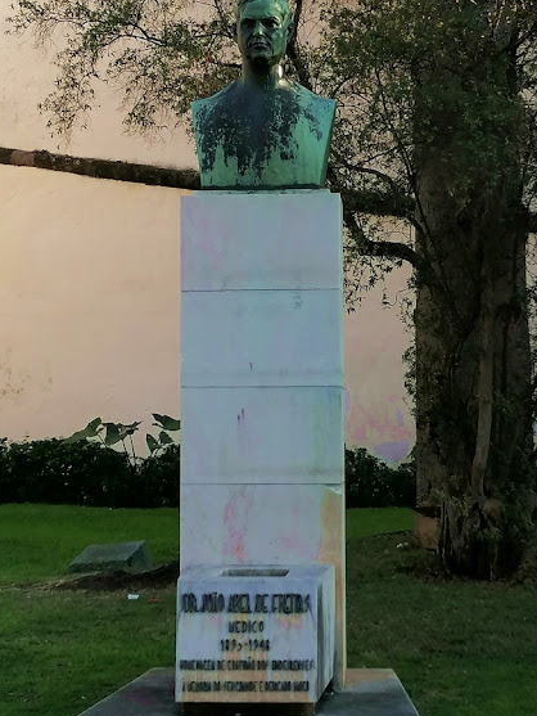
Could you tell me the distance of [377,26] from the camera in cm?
692

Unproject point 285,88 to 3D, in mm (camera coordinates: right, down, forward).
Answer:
(75, -1168, 4720)

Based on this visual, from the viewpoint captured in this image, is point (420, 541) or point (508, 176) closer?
point (508, 176)

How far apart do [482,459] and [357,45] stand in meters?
2.99

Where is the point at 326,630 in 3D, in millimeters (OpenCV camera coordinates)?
(221, 1030, 4098)

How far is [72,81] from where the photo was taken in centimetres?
880

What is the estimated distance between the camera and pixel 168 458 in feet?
40.2

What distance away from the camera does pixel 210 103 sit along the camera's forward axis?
4775mm

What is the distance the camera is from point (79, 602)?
7.30 meters

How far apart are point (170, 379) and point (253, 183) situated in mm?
7707

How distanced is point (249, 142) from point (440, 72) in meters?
2.92

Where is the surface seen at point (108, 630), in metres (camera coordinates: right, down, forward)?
(-0.94, 1.60, 6.37)

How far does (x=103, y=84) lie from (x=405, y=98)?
617 cm

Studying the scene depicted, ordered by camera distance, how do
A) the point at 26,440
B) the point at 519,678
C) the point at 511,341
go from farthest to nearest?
the point at 26,440, the point at 511,341, the point at 519,678

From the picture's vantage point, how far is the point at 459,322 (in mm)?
8167

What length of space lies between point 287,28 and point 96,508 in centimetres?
823

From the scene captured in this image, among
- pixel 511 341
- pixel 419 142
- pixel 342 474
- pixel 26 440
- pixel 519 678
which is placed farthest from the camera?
pixel 26 440

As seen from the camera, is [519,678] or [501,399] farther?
[501,399]

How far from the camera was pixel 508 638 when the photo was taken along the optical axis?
20.2ft

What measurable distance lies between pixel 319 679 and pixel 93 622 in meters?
3.05

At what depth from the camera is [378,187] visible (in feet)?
26.2

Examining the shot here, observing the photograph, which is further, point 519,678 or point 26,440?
point 26,440

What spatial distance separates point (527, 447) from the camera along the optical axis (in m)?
8.26
